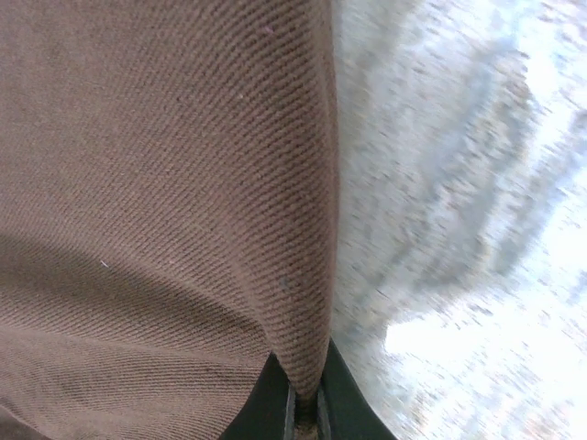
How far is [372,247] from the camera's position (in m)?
0.109

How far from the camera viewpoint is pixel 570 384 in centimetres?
9.7

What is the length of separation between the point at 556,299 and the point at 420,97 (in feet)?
0.209

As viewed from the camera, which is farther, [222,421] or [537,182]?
[222,421]

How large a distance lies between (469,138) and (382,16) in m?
0.038

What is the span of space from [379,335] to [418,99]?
0.238 feet

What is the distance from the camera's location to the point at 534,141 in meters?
0.086

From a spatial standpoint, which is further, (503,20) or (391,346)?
(391,346)

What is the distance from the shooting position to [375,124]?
0.100 meters

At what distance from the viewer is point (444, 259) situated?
0.102 meters

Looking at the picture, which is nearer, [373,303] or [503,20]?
[503,20]

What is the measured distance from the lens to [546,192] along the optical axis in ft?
0.289

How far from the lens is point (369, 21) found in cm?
9.3

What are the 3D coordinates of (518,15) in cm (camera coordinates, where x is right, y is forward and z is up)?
(5.0, 8.1, 4.7)

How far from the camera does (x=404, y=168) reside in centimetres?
9.9

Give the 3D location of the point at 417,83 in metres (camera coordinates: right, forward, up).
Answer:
(0.031, 0.093, 0.036)

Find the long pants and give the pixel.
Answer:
(166, 183)

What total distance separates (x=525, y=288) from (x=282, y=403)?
0.074 metres
